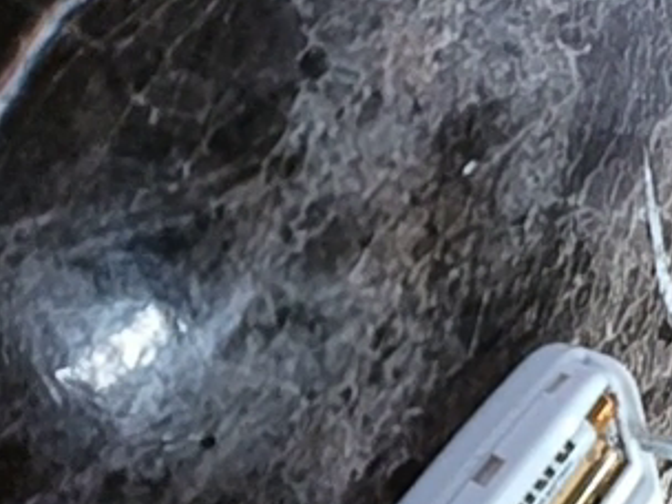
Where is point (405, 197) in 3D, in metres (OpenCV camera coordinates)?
(0.008, -0.006, 0.090)

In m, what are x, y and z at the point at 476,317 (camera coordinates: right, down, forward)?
(0.019, 0.009, 0.102)

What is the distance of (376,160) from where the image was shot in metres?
0.09

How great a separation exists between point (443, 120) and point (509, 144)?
14mm

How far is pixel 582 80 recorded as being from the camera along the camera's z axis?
0.353ft

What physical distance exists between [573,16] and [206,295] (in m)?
0.07

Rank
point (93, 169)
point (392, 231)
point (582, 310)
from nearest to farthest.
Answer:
1. point (93, 169)
2. point (392, 231)
3. point (582, 310)

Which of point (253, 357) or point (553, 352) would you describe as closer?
point (253, 357)

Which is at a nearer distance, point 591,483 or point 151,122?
point 151,122

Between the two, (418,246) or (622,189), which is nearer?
(418,246)

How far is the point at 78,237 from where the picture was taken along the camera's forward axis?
66 millimetres

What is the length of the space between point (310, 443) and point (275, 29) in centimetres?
4.7

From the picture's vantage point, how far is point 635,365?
137 millimetres

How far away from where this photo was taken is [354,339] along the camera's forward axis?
0.293ft

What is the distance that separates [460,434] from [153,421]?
4.7cm

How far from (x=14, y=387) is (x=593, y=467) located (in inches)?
3.21

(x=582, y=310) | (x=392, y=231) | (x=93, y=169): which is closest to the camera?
(x=93, y=169)

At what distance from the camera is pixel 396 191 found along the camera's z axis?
89 mm

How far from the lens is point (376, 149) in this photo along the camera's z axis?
85 millimetres

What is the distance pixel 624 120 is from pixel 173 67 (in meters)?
0.08

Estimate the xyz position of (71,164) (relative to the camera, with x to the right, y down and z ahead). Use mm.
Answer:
(-23, -8, 64)

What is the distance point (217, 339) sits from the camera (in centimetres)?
7.7

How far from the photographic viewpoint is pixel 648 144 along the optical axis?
12.4 centimetres
